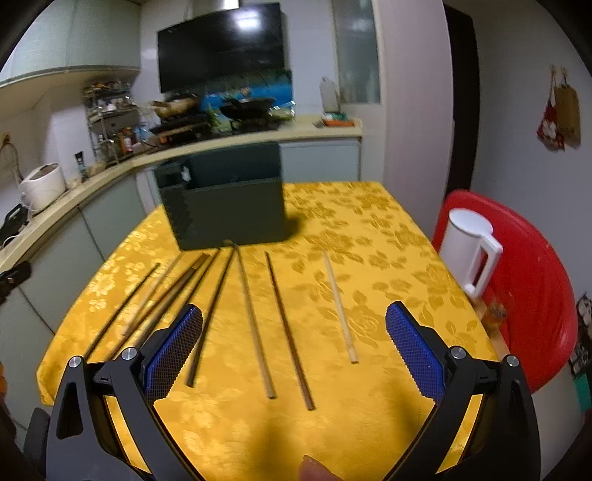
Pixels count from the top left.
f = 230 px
Query: Guess how far the spot at pixel (126, 339) is from the lens. Measure in millimeters.
Result: Estimated at 224 mm.
Query: Guess how far the spot at pixel (305, 230) is from the lens. Measure in millimeters.
Result: Estimated at 417 mm.
Query: Guess how far the spot at pixel (298, 164) is from the lens. Measure in millimeters.
Result: Estimated at 1024 mm.
Query: Guess how far the spot at pixel (231, 62) is from the lens. Measure in millimeters.
Result: Estimated at 1031 mm.
Query: Guess how far the spot at pixel (365, 173) is from the lens. Measure in millimeters.
Result: Estimated at 968 mm.
Query: Guess how far the spot at pixel (324, 433) is from the lens. Measure in millimeters.
Result: Estimated at 144 mm.
